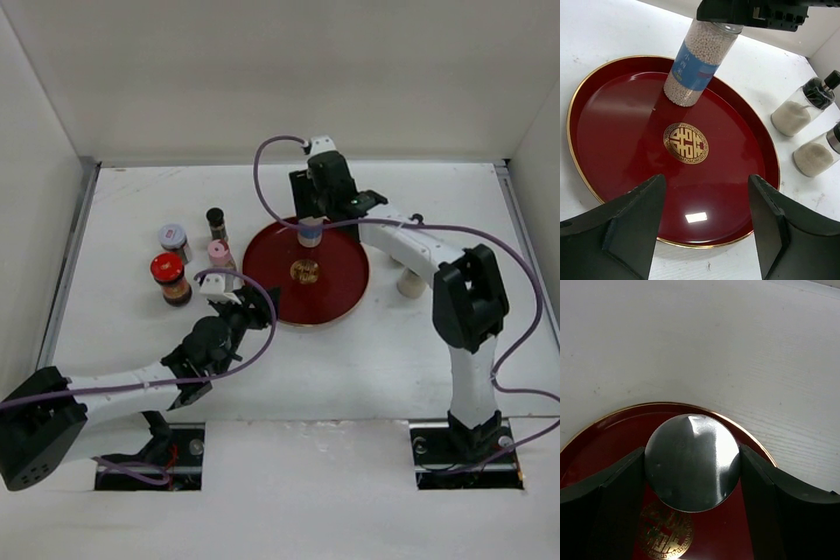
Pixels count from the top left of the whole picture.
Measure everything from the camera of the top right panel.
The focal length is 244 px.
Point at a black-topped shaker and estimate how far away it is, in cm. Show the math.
Position in the image: (807, 103)
Edges: (778, 130), (839, 73)
Size in the image = sqrt((839 - 778)**2 + (130 - 73)**2) = 83 px
Actual size ~ 14.4 cm
Distance = focal length * actual size / size in the image = 244 * 14.4 / 83 = 42.3 cm
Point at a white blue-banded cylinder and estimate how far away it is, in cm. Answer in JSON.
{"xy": [696, 57], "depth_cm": 31.4}
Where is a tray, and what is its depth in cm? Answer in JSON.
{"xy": [618, 143], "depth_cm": 29.7}
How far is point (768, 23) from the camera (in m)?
0.24
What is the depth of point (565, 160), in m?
0.26
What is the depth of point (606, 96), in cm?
32.5
